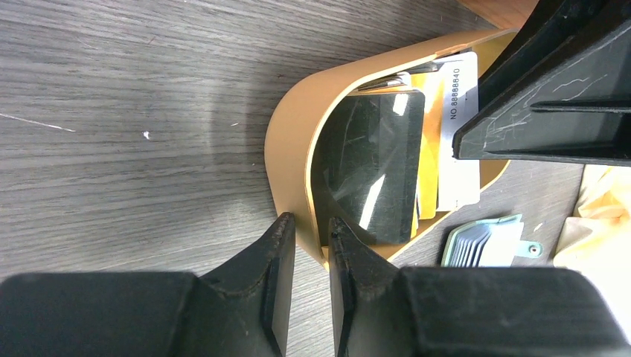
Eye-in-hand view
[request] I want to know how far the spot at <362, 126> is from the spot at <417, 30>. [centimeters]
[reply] About 10.0 cm.
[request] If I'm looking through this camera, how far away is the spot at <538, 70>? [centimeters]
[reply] 13.5 cm.
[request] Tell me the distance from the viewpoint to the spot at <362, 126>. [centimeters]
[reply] Depth: 14.0 cm.
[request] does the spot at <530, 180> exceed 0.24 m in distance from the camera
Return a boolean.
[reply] true
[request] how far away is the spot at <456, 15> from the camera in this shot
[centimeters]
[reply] It's roughly 21.6 cm from the lens.
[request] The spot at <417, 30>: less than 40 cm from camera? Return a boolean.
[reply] true
